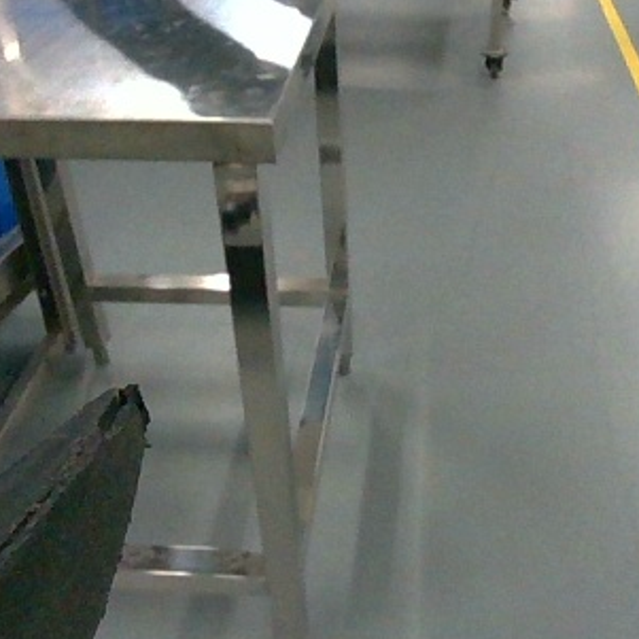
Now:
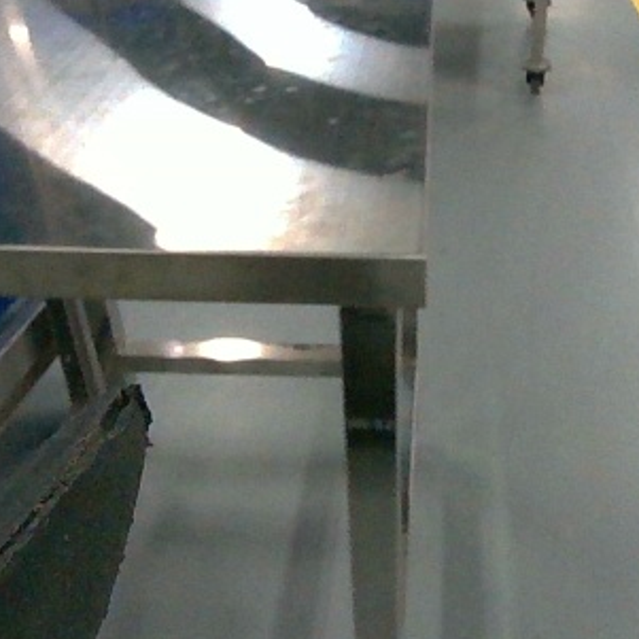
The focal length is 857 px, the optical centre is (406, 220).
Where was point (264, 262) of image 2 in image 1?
[154, 126]
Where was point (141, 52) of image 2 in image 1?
out of view
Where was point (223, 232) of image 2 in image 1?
[128, 109]
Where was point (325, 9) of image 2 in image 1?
out of view
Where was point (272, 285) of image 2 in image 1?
[161, 145]
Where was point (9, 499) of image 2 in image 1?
on the gripper
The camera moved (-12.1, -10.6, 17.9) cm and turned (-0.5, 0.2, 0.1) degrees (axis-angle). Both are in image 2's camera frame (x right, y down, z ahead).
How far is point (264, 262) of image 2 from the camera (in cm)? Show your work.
In image 1: (154, 126)
Lens distortion: small
Without the rotation = (154, 126) rotated by (0.5, -0.2, -0.1) degrees = (150, 119)
Disparity in y = 119 - 262 = -143 px
Pixels from centre = 119 - 220 = -101 px
Depth = (focal length * move down - pixels from centre * move ahead) / disparity = (857 * (-10.6) - (-101) * 17.9) / (-143) = (-9084.2 - (-1807.9)) / (-143) = -7276.3 / (-143) = 50.9 cm
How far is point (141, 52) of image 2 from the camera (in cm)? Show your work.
In image 1: out of view, so can't triangulate
Estimated depth ≈ 81.4 cm
